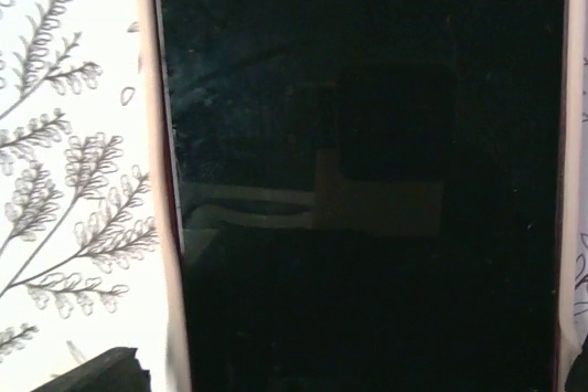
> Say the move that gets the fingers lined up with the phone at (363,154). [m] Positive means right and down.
-0.003, -0.039
